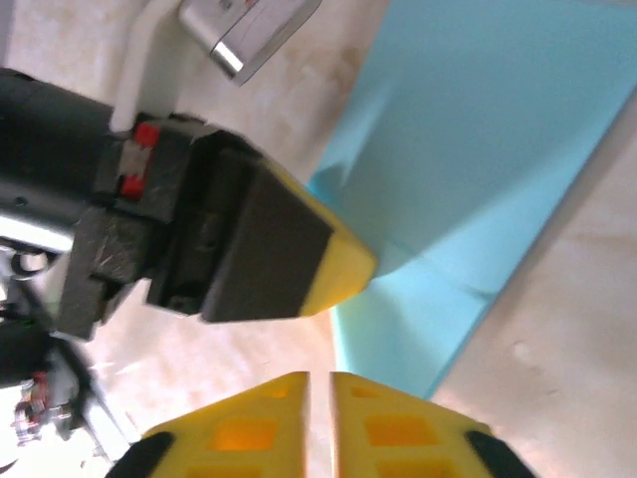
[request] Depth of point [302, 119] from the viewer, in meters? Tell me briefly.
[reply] In this image, the depth of point [302, 119] is roughly 0.195 meters.
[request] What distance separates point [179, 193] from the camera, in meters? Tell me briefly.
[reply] Point [179, 193] lies at roughly 0.103 meters from the camera.
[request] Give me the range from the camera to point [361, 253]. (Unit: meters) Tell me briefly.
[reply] The range from the camera to point [361, 253] is 0.154 meters.
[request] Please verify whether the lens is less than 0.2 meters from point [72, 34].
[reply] no
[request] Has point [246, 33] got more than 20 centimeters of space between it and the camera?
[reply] no
